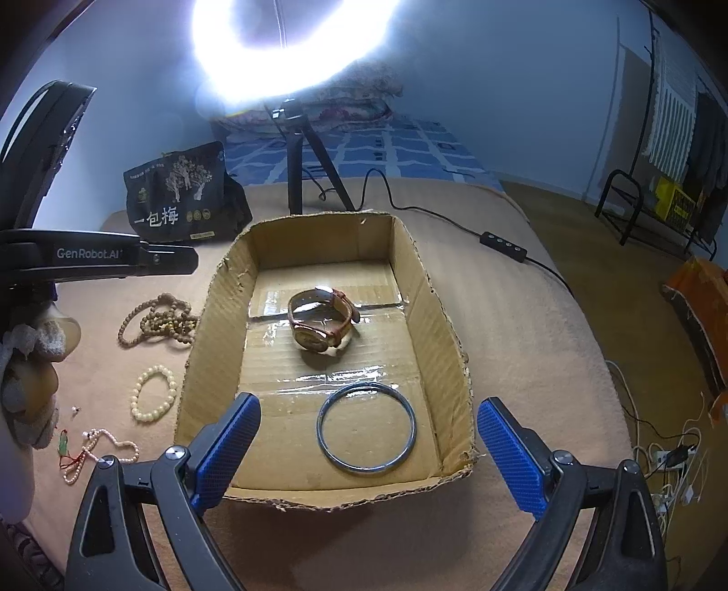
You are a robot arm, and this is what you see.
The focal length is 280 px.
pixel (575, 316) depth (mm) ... 277
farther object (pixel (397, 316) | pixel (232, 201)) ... pixel (232, 201)
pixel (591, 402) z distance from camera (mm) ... 200
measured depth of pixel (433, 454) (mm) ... 178
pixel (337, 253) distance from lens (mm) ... 315
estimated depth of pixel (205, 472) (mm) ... 62
